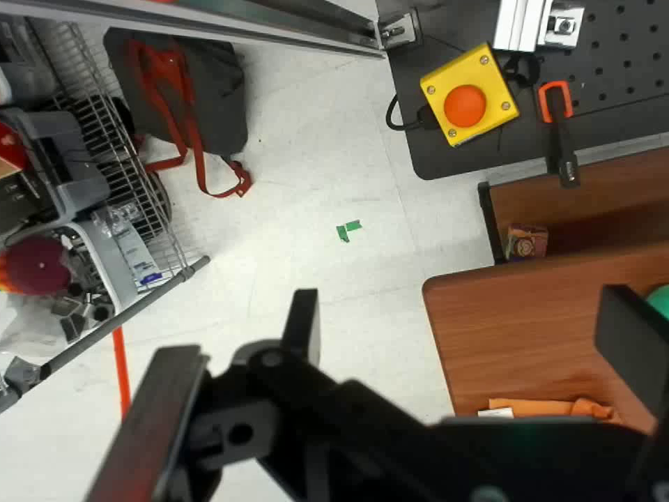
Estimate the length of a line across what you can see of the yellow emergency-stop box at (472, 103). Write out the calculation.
Real size ≈ 7.6 cm
Endpoints: (452, 61), (486, 131)
Size in the image = √((486 - 452)² + (131 - 61)²) = 78 px
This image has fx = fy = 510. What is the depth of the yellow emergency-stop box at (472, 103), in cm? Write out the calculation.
Depth = focal length · real size / size in the image = 510 · 7.6 / 78 = 49.7 cm
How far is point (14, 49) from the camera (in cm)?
125.5
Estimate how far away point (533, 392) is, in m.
0.624
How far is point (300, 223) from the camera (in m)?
1.480
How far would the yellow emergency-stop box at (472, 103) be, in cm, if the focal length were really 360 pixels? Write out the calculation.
Depth = focal length · real size / size in the image = 360 · 7.6 / 78 = 35.1 cm
